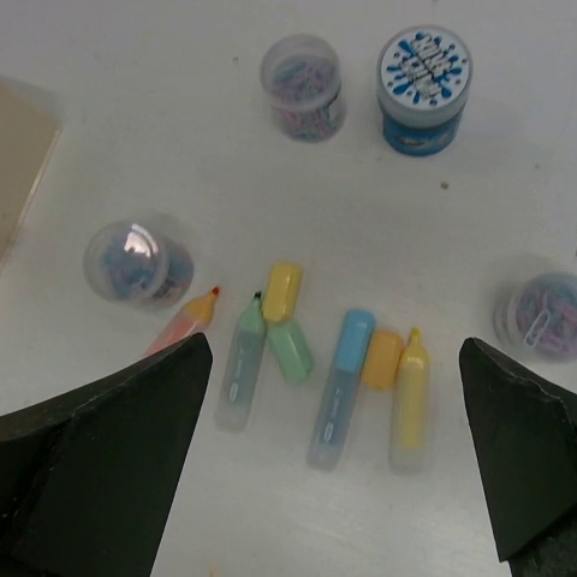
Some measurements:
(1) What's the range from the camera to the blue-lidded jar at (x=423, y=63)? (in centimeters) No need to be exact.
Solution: 31 cm
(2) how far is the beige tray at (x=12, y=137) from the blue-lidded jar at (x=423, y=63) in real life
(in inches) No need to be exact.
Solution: 12 in
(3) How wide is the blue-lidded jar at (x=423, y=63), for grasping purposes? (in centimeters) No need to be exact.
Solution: 6 cm
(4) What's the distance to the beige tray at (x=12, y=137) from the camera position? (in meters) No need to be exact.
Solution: 0.36 m
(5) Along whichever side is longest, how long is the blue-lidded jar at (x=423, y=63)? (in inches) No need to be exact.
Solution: 3 in
